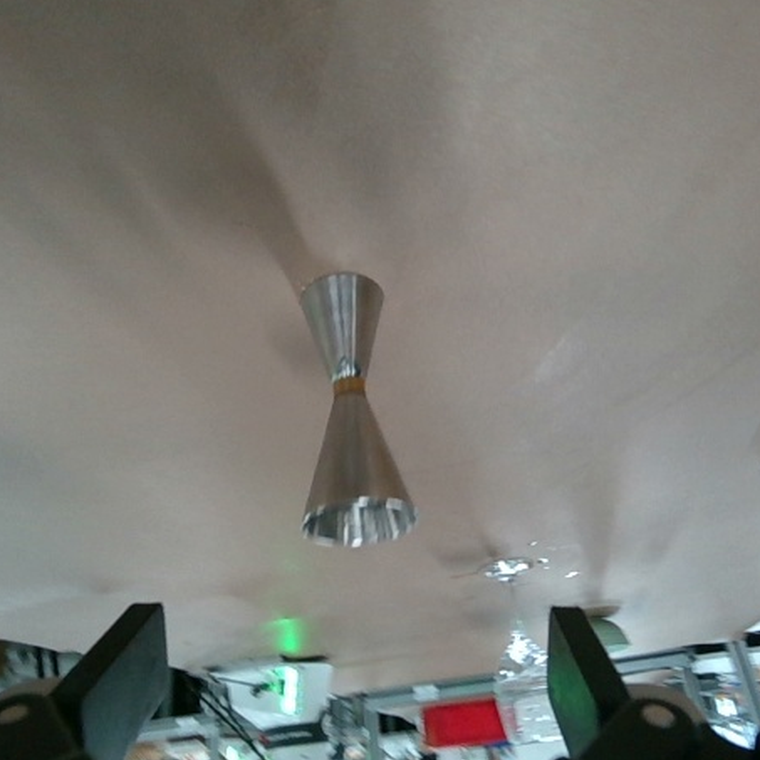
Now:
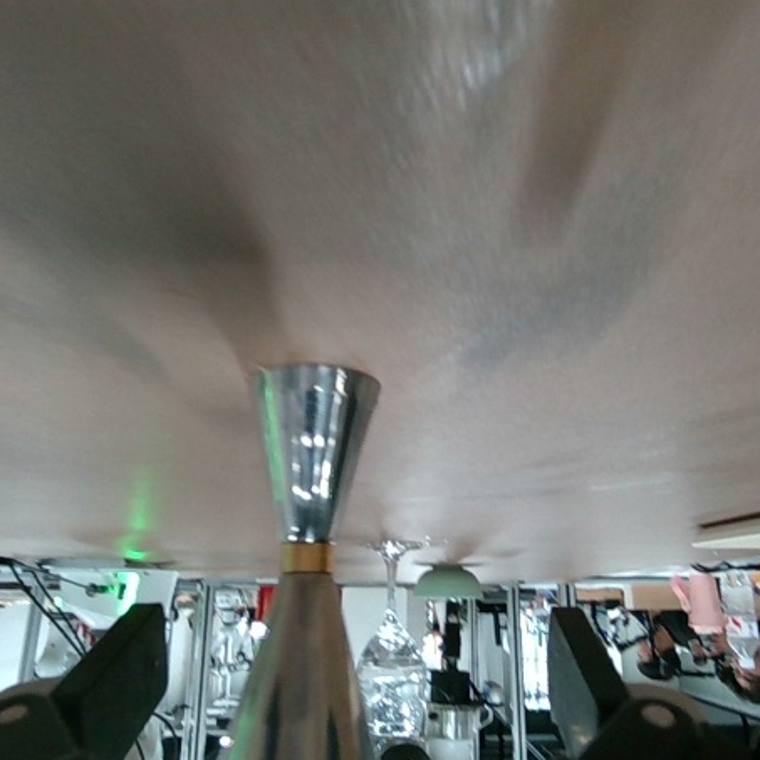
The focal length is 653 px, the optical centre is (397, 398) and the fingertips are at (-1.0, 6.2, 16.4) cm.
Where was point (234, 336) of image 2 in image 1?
[281, 258]
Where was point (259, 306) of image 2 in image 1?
[287, 225]
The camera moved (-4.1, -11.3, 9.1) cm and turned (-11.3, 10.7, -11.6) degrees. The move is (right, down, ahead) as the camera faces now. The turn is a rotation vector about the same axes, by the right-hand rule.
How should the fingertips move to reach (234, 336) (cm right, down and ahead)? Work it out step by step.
In image 1: (281, 258)
Lens distortion: small
Without the rotation = (281, 258) rotated by (11.3, -10.7, 11.6) degrees = (186, 68)
Parallax in y = 68 − 336 = -268 px
Pixels from centre = 68 − 398 = -330 px
Depth = (focal length × move down − pixels from centre × move ahead) / parallax = (653 × (-11.3) − (-330) × 9.1) / (-268) = (-7378.9 − (-3003)) / (-268) = -4375.9 / (-268) = 16.3 cm
Right of the camera = (x − centre x) × depth / focal length = (234 − 397) × 16.3 / 653 = -4.1 cm
Down from the camera = (y − centre y) × depth / focal length = (336 − 398) × 16.3 / 653 = -1.5 cm
Offset = (right, down, depth) − fingertips = (-4.1, -1.5, 16.3) − (-1.0, 6.2, 16.4) = (-3.1, -7.7, -0.1) cm
Between the fingers? no
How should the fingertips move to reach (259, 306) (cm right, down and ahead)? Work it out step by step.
In image 1: (287, 225)
Lens distortion: small
Without the rotation = (287, 225) rotated by (11.3, -10.7, 11.6) degrees = (199, 30)
Parallax in y = 30 − 306 = -276 px
Pixels from centre = 30 − 398 = -368 px
Depth = (focal length × move down − pixels from centre × move ahead) / parallax = (653 × (-11.3) − (-368) × 9.1) / (-276) = (-7378.9 − (-3348.8)) / (-276) = -4030.1 / (-276) = 14.6 cm
Right of the camera = (x − centre x) × depth / focal length = (259 − 397) × 14.6 / 653 = -3.1 cm
Down from the camera = (y − centre y) × depth / focal length = (306 − 398) × 14.6 / 653 = -2.1 cm
Offset = (right, down, depth) − fingertips = (-3.1, -2.1, 14.6) − (-1.0, 6.2, 16.4) = (-2.1, -8.3, -1.8) cm
Between the fingers? no
